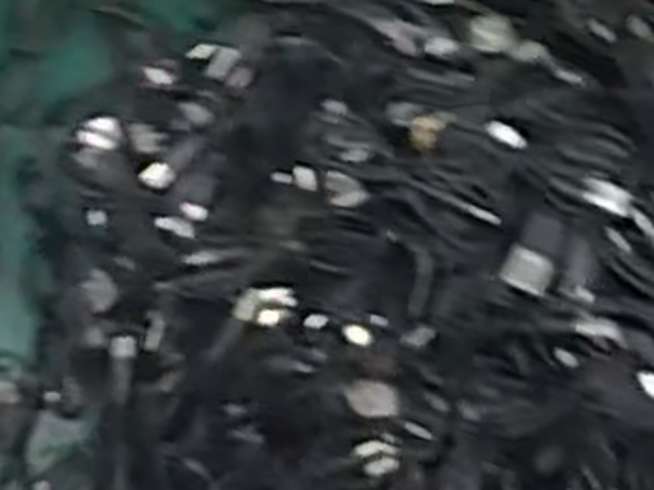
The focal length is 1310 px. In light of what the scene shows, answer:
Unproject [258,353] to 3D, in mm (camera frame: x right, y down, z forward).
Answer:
(-25, 38, 477)

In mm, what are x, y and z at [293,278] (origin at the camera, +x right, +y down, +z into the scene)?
(-13, 12, 484)

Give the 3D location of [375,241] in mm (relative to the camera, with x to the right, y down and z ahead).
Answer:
(16, -2, 492)

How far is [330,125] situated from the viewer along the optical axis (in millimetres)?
485

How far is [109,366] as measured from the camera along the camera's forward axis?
0.502 metres

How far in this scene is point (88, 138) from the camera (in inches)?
19.86

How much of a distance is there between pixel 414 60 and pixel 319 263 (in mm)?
83

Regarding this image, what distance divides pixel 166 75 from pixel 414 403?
0.154 metres

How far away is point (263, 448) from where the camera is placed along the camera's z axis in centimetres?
48.7

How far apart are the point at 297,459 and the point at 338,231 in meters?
0.083

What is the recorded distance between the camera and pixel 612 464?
49.0cm

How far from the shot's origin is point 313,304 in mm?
486

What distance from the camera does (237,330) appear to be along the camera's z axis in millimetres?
474

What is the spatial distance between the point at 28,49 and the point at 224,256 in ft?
0.403

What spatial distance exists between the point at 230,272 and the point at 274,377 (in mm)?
40

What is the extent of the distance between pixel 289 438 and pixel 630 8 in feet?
0.687

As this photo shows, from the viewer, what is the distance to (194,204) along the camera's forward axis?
501 millimetres

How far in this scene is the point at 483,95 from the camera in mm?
500
